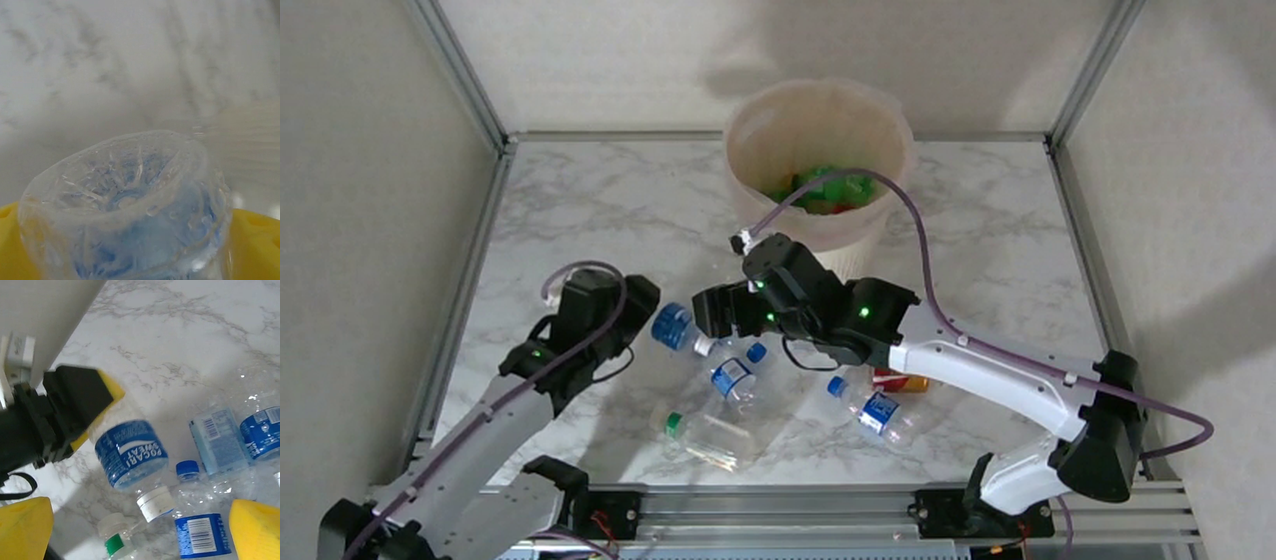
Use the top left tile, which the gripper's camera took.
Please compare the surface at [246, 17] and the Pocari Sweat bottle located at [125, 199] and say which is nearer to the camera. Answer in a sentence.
Depth-wise, of the surface at [246, 17] and the Pocari Sweat bottle located at [125, 199], the nearer is the Pocari Sweat bottle located at [125, 199].
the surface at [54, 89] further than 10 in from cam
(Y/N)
N.
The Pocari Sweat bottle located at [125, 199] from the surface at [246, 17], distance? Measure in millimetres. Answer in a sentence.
Between the Pocari Sweat bottle located at [125, 199] and the surface at [246, 17], the distance is 397 mm.
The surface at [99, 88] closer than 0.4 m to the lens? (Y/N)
Y.
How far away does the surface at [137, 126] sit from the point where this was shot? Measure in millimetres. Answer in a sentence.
The z-distance from the camera to the surface at [137, 126] is 262 mm.
